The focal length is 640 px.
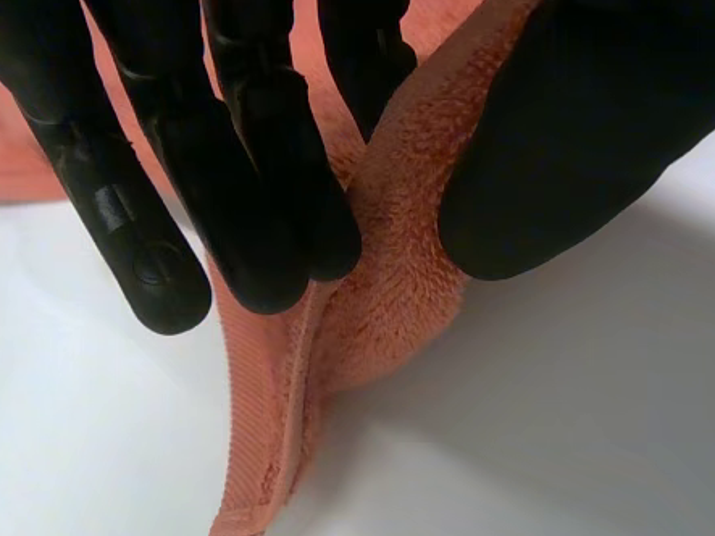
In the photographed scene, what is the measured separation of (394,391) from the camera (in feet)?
0.669

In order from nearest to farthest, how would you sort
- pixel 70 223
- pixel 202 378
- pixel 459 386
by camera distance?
pixel 459 386 < pixel 202 378 < pixel 70 223

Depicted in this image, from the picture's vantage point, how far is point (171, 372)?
243 mm

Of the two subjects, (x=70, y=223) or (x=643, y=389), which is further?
(x=70, y=223)

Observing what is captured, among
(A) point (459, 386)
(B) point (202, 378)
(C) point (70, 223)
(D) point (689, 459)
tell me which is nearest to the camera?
(D) point (689, 459)

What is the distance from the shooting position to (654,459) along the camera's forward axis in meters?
0.171

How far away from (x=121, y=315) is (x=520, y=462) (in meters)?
0.174

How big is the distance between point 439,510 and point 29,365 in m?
0.202

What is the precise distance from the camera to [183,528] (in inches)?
8.61

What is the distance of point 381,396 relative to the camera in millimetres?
205

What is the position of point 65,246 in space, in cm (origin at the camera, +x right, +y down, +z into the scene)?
(-13.9, -1.0, 29.8)

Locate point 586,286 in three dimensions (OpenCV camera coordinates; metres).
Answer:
(0.069, 0.006, 0.192)

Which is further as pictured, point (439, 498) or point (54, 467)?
point (54, 467)

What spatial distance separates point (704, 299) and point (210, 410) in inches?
6.62

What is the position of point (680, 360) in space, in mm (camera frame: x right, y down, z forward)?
(90, 26, 176)

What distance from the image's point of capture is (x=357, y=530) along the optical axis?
193mm

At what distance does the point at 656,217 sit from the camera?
7.53 inches

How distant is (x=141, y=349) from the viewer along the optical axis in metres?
0.252

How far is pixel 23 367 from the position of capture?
0.938 feet

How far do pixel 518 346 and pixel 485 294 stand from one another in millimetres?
20

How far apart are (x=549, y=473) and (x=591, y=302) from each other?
0.052m

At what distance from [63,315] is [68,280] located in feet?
0.056

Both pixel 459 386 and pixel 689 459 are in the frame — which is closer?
pixel 689 459
